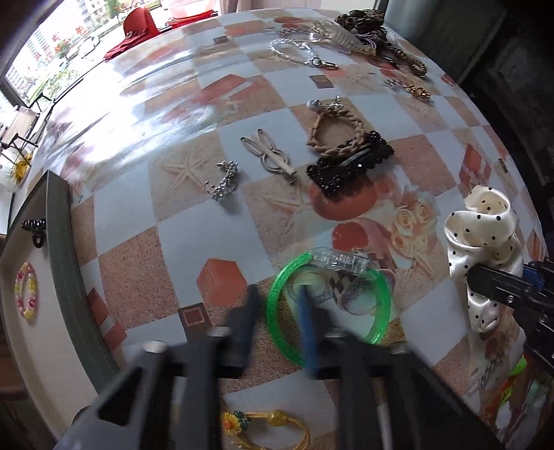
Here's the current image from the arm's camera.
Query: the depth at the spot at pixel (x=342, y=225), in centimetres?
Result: 14.0 centimetres
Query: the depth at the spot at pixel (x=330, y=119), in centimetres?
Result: 16.4 centimetres
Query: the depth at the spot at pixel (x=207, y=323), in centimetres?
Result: 12.2 centimetres
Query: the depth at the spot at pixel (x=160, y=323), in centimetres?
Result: 12.0 centimetres
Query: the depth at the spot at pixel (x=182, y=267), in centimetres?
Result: 13.0 centimetres
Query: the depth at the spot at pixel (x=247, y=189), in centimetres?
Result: 14.4 centimetres
